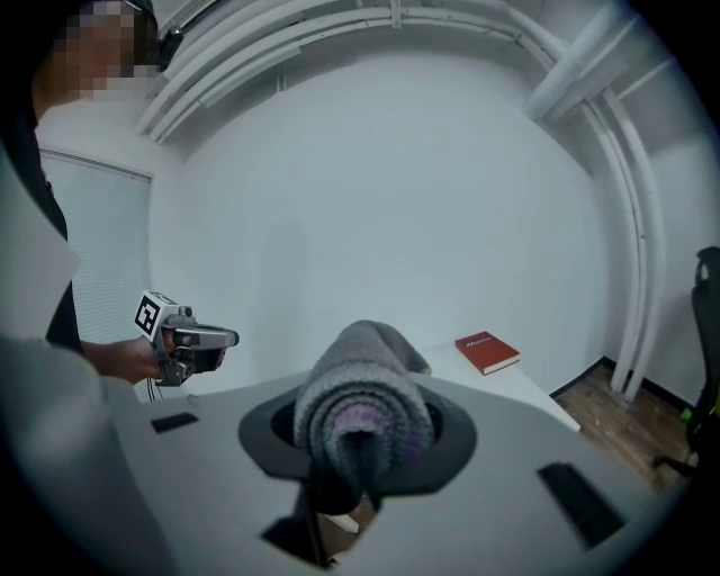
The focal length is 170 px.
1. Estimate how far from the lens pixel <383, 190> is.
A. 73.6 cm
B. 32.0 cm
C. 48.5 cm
A. 73.6 cm
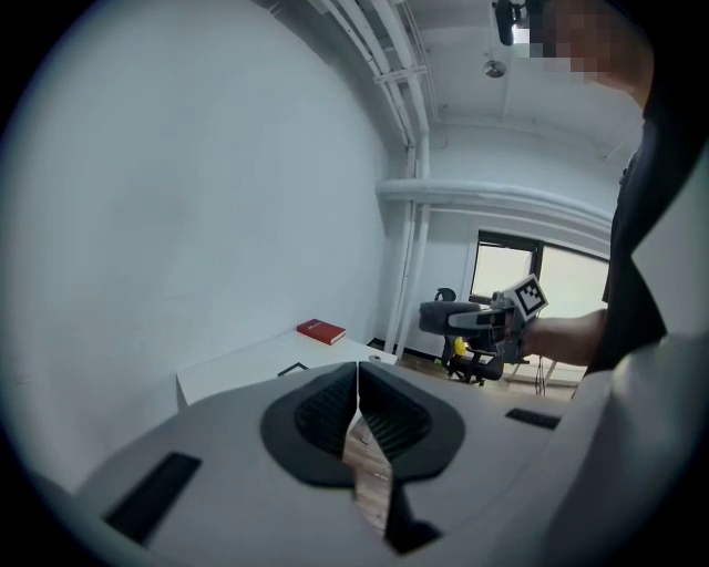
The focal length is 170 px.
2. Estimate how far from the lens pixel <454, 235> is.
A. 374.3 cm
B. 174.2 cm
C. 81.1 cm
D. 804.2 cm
B. 174.2 cm
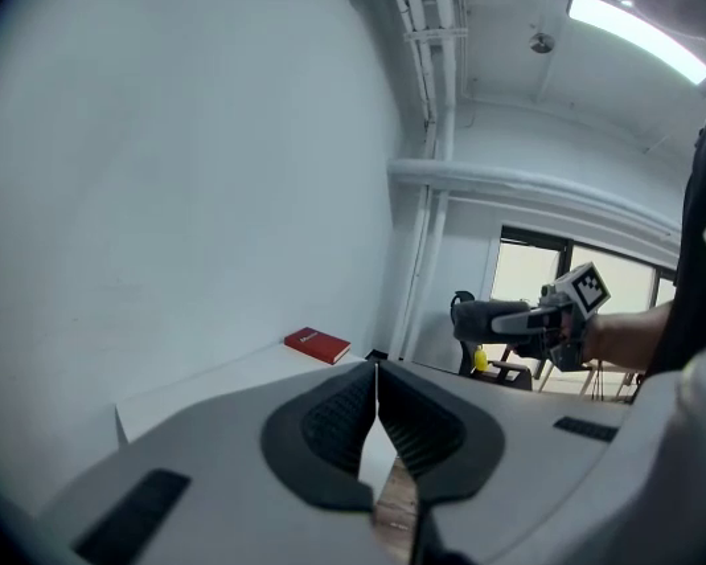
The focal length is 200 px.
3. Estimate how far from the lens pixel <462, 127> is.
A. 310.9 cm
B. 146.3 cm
B. 146.3 cm
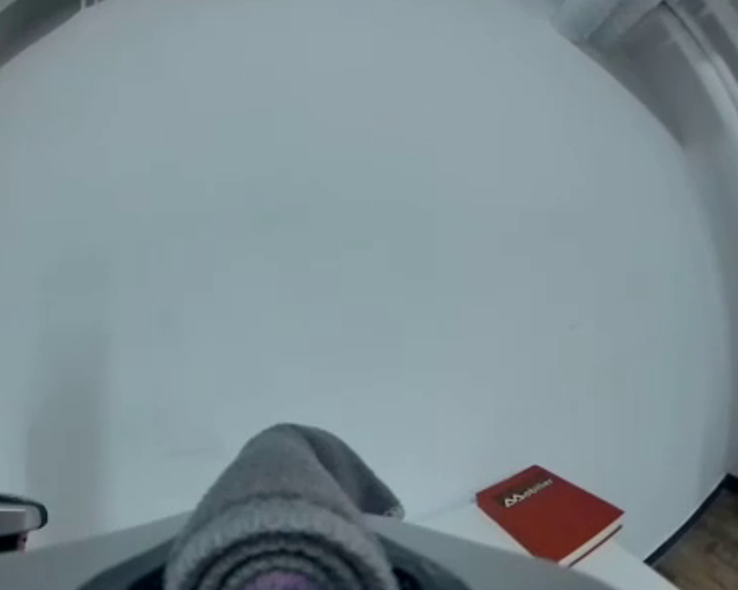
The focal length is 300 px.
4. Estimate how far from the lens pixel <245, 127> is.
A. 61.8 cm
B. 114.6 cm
A. 61.8 cm
